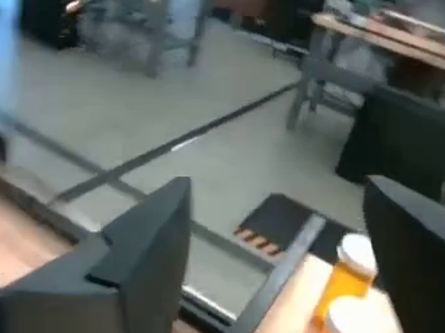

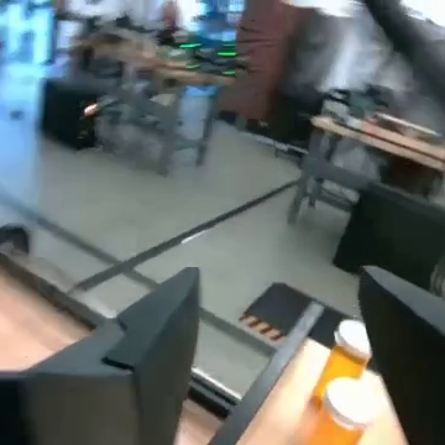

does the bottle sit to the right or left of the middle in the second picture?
Right.
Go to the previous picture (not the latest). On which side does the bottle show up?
Right.
